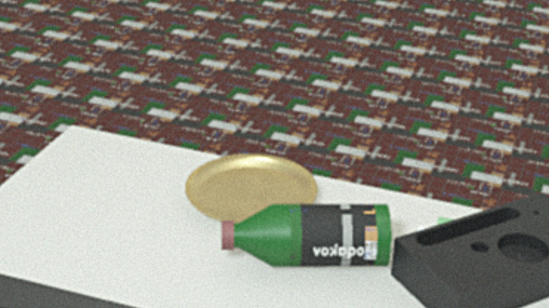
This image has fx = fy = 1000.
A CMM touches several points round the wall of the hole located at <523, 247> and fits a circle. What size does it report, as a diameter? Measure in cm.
5.3

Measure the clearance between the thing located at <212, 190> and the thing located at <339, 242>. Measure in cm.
2.2

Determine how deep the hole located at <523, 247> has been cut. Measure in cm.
1.5

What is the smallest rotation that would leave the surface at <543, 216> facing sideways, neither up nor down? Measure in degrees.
89

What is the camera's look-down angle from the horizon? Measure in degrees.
30

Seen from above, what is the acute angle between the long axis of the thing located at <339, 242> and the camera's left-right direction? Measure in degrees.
2

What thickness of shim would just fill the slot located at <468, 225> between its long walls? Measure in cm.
2.3

